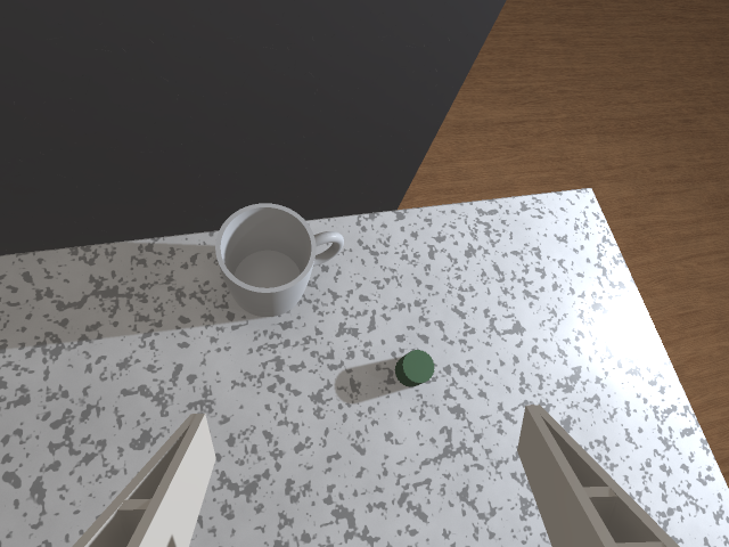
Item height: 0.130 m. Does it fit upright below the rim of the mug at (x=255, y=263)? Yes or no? no
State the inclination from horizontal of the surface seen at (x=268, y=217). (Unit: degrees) about 89 degrees
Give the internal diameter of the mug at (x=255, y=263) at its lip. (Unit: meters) about 0.071 m
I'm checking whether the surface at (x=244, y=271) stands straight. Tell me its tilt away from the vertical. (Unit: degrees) about 89 degrees
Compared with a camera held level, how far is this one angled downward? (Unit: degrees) about 66 degrees
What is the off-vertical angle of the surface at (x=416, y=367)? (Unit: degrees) about 90 degrees
